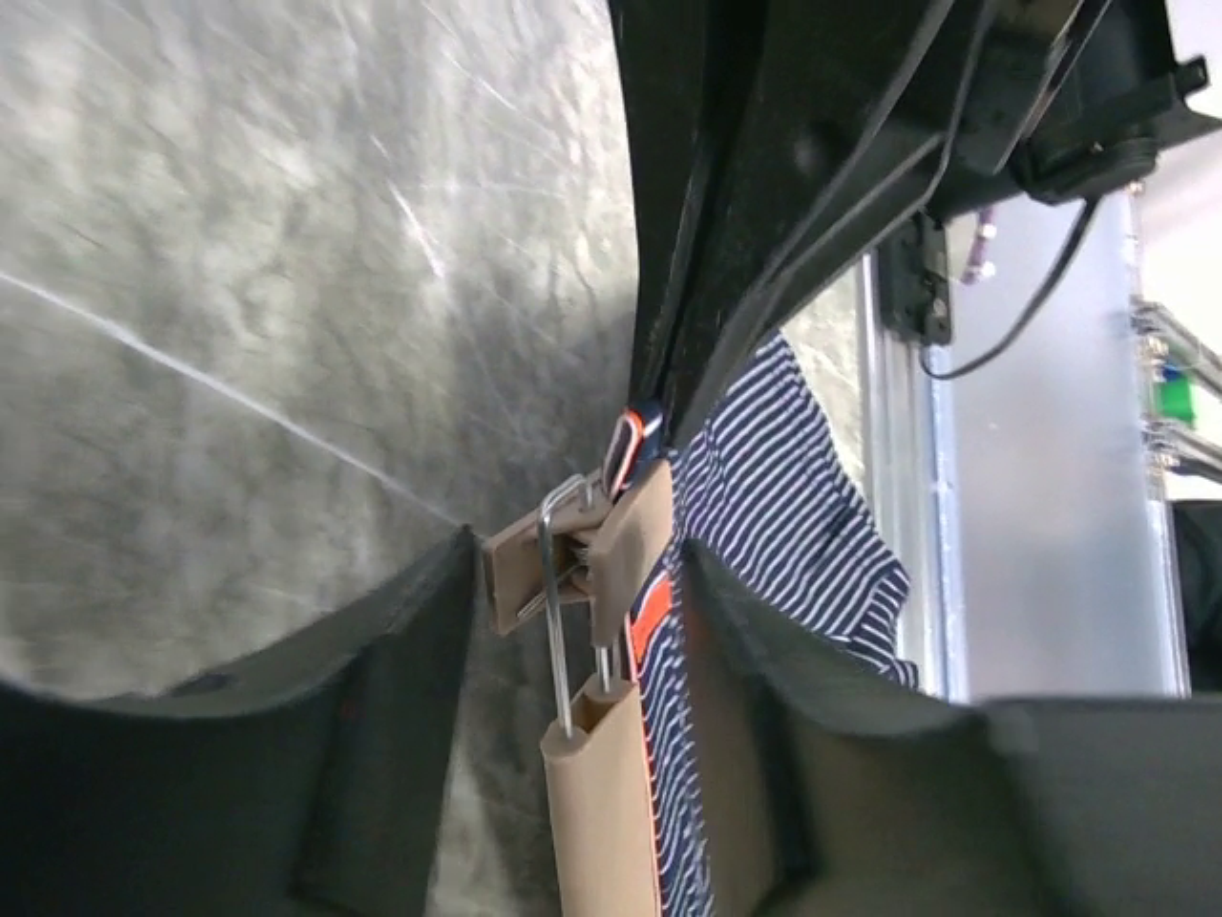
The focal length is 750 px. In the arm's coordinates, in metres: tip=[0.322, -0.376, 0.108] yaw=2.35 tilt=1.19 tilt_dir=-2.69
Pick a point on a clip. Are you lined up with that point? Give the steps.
Clip: at (573, 554)
Going straight down, the gripper lands at: (542, 555)
Error right in the picture ~ 0.007 m
Error up in the picture ~ 0.000 m
Picture right, in the arm's axes = (cos(yaw), sin(yaw)) = (cos(2.35), sin(2.35)) = (-0.703, 0.711)
Picture up, in the arm's axes = (-sin(yaw), cos(yaw)) = (-0.711, -0.703)
Move = error right * picture right + error up * picture up = 0.007 * (-0.703, 0.711) + 0.000 * (-0.711, -0.703) = (-0.005, 0.005) m
New position = tip + move = (0.322, -0.376) + (-0.005, 0.005) = (0.317, -0.371) m
Distance to move = sqrt((-0.005)**2 + 0.005**2) = 0.007 m
Lined up (within 0.02 m)? 0.007 < 0.02, so yes
